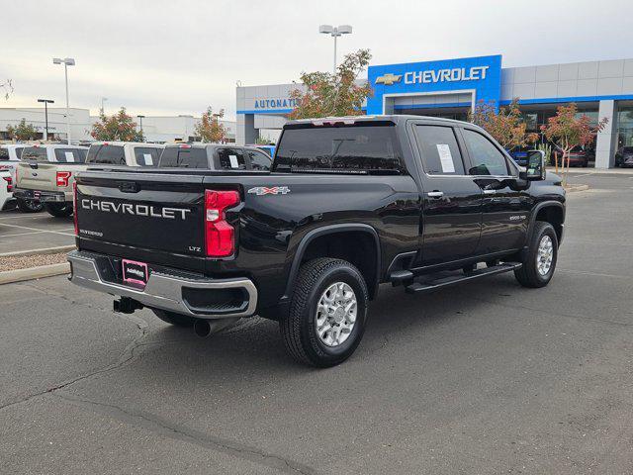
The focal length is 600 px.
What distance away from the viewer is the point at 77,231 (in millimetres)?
5059

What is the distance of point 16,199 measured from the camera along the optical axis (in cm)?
1536

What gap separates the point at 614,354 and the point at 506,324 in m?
1.12

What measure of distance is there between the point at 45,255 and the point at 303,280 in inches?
238

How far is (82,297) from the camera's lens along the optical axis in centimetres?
696

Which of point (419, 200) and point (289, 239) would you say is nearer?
point (289, 239)

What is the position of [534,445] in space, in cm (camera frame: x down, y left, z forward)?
(122, -127, 351)

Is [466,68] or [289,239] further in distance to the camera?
[466,68]

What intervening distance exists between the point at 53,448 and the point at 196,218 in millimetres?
1632

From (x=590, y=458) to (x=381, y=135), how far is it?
3.29 m

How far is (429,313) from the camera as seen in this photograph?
643cm

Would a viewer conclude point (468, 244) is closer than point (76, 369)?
No

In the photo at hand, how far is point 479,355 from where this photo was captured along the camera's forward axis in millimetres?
5039

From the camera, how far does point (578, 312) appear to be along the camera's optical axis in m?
6.42

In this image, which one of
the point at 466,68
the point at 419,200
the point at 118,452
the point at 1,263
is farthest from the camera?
the point at 466,68

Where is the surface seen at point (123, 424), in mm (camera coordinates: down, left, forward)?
(1180, 1224, 3805)

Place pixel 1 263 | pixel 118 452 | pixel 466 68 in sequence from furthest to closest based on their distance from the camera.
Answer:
pixel 466 68
pixel 1 263
pixel 118 452

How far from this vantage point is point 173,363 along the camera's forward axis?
4.90 metres

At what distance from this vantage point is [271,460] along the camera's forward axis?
335cm

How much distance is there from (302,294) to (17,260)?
5.85 m

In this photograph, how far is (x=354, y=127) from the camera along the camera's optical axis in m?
5.79

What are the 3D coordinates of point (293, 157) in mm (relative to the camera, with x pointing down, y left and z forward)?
(-827, 241, 6242)

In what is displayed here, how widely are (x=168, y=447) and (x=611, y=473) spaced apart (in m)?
2.46
